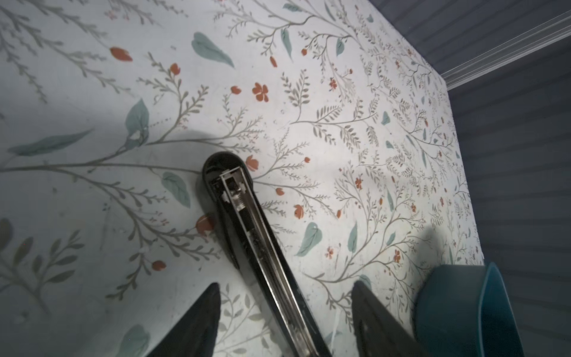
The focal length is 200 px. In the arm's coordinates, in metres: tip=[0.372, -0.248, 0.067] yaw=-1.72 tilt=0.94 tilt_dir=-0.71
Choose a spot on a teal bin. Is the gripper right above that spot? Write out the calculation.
Teal bin: at (462, 314)
Where the gripper would land: (239, 279)
Gap right in the picture ≈ 0.232 m
Gap up in the picture ≈ -0.048 m
Picture right, in the arm's axes = (cos(yaw), sin(yaw)) = (cos(-1.72), sin(-1.72)) = (-0.149, -0.989)
Picture up, in the arm's axes = (-sin(yaw), cos(yaw)) = (0.989, -0.149)
Move = gap right * picture right + gap up * picture up = 0.232 * (-0.149, -0.989) + (-0.048) * (0.989, -0.149) = (-0.082, -0.222) m
Goal = tip + move = (0.372, -0.248) + (-0.082, -0.222) = (0.290, -0.470) m
Distance to move = sqrt((-0.082)^2 + (-0.222)^2) = 0.237 m
Lined up (within 0.02 m)? 0.237 >= 0.02, so no
